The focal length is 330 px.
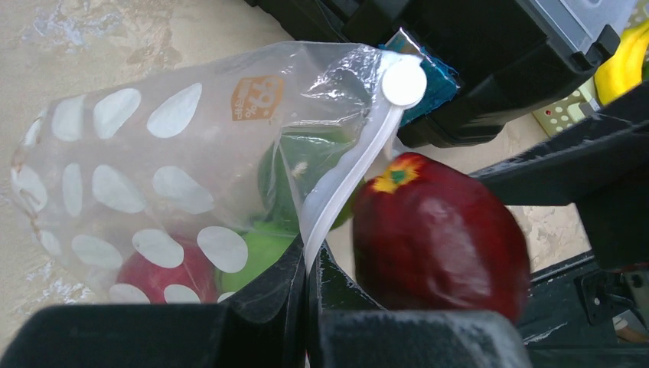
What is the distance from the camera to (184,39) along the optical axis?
0.329m

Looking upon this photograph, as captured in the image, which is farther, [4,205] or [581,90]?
[581,90]

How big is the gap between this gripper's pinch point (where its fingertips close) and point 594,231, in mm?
145

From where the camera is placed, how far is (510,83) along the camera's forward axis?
0.234 m

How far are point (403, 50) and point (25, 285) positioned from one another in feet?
1.168

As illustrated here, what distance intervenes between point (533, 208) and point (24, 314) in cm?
57.8

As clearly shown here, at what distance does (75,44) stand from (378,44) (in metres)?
0.273

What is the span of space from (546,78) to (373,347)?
252 mm

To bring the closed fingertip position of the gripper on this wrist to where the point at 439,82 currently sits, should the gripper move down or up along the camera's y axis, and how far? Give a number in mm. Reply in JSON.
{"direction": "up", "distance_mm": 103}

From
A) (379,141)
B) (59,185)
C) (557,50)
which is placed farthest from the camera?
(59,185)

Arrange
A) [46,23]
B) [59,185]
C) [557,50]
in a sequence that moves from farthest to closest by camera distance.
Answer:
1. [46,23]
2. [59,185]
3. [557,50]

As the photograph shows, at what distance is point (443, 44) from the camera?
245mm

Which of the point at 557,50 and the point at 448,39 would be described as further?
the point at 448,39

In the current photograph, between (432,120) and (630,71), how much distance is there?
1.515 feet

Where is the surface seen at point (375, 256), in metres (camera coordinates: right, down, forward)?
(0.019, 0.029, 0.133)

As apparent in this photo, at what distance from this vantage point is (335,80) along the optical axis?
0.438ft

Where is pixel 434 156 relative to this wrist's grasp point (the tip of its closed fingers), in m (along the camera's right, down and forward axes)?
(0.141, -0.061, 0.270)

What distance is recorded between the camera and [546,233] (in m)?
0.469

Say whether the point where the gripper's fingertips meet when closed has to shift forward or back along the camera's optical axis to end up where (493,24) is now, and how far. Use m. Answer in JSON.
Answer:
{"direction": "forward", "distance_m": 0.067}

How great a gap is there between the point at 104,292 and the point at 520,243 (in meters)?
0.302

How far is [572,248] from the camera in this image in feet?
1.586

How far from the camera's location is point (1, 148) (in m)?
0.271

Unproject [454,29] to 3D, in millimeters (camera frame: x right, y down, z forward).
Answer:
(89, -110, 232)

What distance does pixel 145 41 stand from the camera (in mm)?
317

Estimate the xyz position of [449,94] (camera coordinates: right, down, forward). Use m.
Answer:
(0.094, -0.071, 0.256)

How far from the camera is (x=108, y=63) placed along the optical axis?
304mm

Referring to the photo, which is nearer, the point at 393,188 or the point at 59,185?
the point at 393,188
